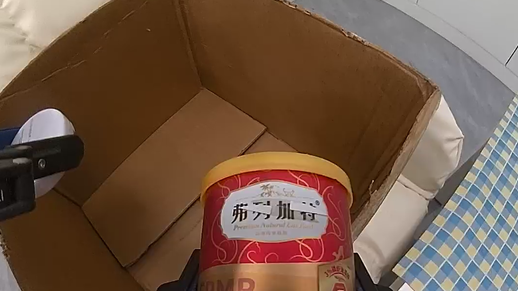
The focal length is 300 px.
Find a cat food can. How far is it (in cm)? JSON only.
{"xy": [278, 254], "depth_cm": 8.0}
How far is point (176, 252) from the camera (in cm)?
34.1
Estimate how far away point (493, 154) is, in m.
0.340
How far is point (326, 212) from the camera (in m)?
0.089
